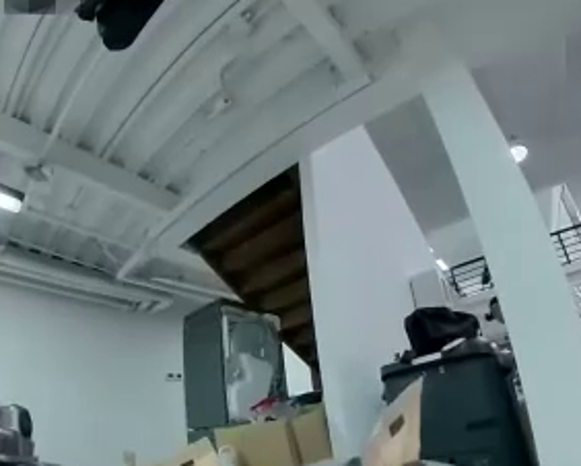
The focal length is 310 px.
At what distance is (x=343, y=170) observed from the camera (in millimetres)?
2352

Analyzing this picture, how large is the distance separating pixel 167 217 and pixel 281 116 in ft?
3.972

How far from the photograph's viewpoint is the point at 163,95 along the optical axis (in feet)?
6.244

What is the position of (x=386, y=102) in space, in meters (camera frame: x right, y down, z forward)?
(0.492, -0.741, 1.670)

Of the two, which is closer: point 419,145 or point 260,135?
point 260,135

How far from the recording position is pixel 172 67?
1.741m

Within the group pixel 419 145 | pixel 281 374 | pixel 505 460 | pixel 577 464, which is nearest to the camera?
pixel 577 464

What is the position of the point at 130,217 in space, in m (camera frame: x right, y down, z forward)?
(-1.413, -0.171, 2.818)

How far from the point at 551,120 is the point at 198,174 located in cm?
602.2

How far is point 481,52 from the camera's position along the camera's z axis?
4.449 ft

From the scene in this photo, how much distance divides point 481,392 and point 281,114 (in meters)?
1.825

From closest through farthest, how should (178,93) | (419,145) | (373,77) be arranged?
1. (373,77)
2. (178,93)
3. (419,145)

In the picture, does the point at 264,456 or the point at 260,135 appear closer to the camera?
the point at 264,456

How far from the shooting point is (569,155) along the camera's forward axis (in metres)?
4.951

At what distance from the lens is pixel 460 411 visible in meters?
0.936

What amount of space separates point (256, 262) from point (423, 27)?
2.241m

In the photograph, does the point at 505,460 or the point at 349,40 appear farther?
the point at 349,40

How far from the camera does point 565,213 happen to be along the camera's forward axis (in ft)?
17.317

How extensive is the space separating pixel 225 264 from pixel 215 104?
4.960ft

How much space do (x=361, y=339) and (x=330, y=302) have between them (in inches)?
11.69

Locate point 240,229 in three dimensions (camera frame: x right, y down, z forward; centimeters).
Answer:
(-42.3, -3.0, 272.0)

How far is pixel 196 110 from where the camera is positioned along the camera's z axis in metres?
2.005

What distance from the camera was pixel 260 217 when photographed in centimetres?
258.8
